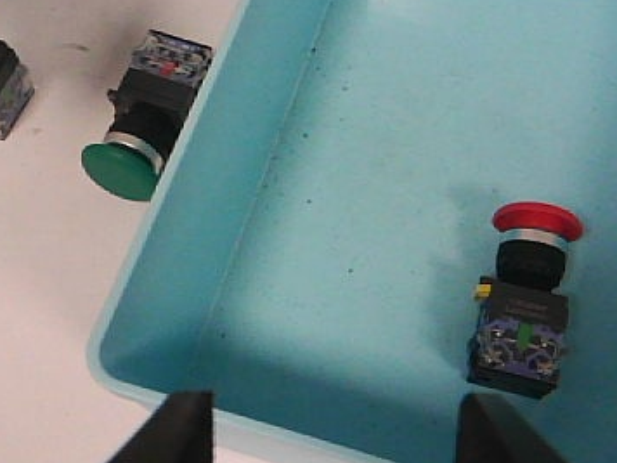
how far away is the point at (162,182) from the point at (539,259)
I need it in centimetres. Reply in plain English. ~16.0 centimetres
how far away is the point at (288,182) from the point at (409,106)
I need it in centimetres. Reply in plain English. ~7.4 centimetres
how far away is the point at (49,446) from the point at (297,292)
I need it in centimetres. Reply in plain English. ~12.3 centimetres
Which object has the greater depth, the point at (461,182) or the point at (539,259)? Reply in plain English. Probably the point at (461,182).
For this photo, is the point at (297,292) or the point at (162,182) closer to the camera? Reply in plain English. The point at (162,182) is the nearer one.
What's the depth to the point at (49,446), in centimetres? Reply in plain English. Looks like 36.0 centimetres.
What is the distance between the camera and the point at (288,182), in centimetres? Reply in plain English. I'd estimate 40.7 centimetres.
Find the depth of the point at (409,106). I need it in centimetres. Reply in plain English. It's 42.7 centimetres away.
